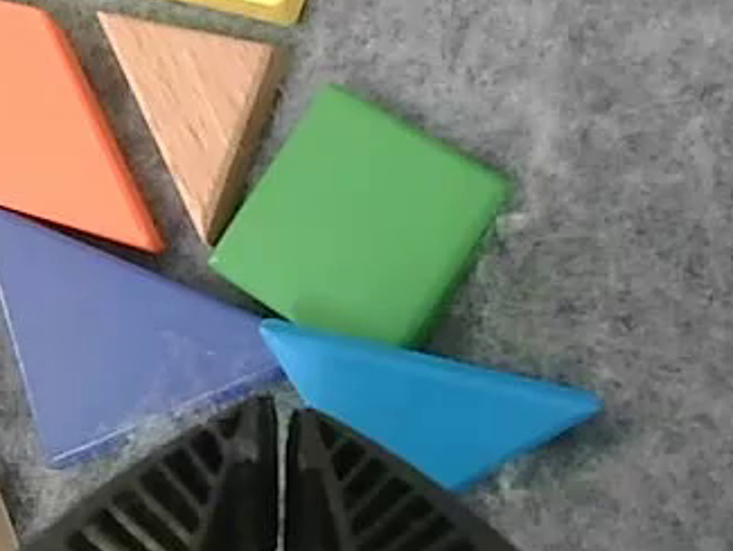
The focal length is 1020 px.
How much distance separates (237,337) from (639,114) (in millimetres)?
68

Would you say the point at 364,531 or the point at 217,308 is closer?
the point at 364,531

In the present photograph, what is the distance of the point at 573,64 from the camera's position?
0.15 m

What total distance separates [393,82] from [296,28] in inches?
0.80

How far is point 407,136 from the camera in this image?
155 mm

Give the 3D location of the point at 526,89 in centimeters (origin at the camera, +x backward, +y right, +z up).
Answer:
(-15.5, 2.4, 2.8)

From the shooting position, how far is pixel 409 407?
0.466 ft

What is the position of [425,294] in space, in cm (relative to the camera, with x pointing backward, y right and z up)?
(-15.0, 0.9, -0.3)

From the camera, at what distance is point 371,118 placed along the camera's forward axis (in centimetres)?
15.7

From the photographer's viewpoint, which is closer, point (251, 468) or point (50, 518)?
point (251, 468)

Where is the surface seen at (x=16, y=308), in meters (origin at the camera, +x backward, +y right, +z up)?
(-0.165, -0.057, -0.005)

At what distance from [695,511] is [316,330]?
0.06 m

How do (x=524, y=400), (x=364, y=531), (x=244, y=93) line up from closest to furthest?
(x=364, y=531) < (x=524, y=400) < (x=244, y=93)

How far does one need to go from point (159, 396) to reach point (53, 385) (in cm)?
1.9

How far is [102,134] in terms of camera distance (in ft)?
0.56

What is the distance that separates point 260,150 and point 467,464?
62 millimetres

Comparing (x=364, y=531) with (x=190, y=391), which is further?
(x=190, y=391)

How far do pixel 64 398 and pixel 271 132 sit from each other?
0.177 ft

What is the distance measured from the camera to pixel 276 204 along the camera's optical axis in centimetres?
15.9

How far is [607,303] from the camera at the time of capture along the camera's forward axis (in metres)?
0.15

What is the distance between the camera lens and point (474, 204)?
15.1 cm

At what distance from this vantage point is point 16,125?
0.17 m

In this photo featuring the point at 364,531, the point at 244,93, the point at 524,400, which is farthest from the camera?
the point at 244,93
